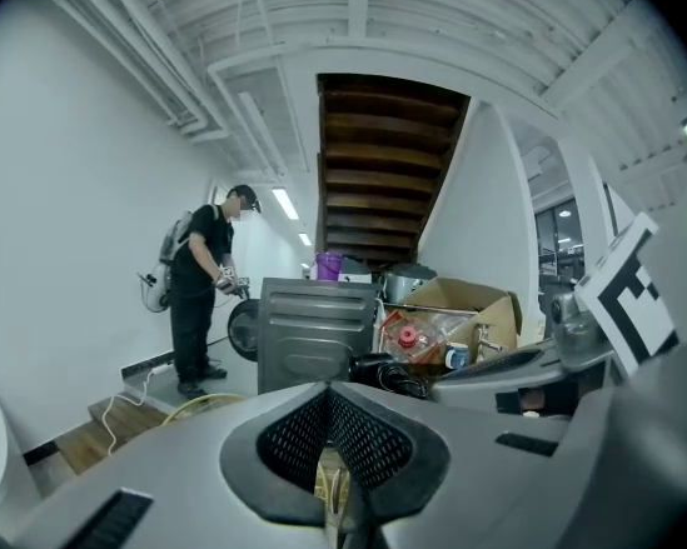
How far is point (398, 204) away from point (287, 318) in metres? Answer: About 1.87 m.
How far into the scene is point (398, 204), counting from the camera in metres? Answer: Estimated at 2.09 m.
Report the depth value at point (287, 318). (Unit: metres) Answer: Depth: 0.77 m.
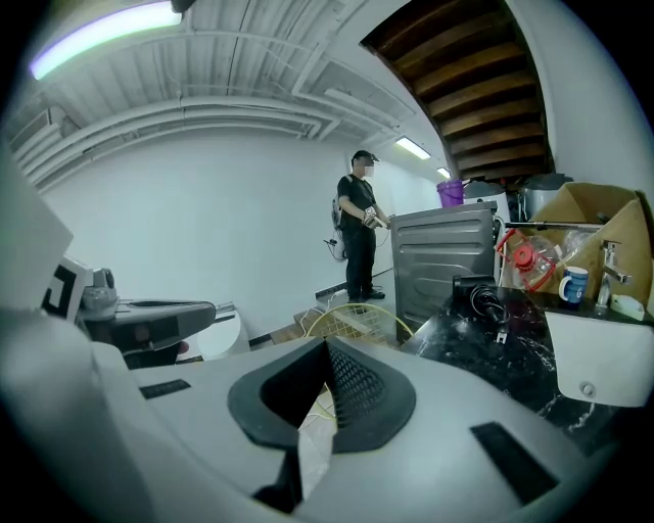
How far is point (464, 313) away from point (384, 273) in metres? Answer: About 2.38 m.
How far into the scene is point (384, 273), counting from the camera in metres? Answer: Estimated at 2.57 m.
Report the depth value at point (464, 313). (Unit: metres) Answer: Depth: 0.29 m.
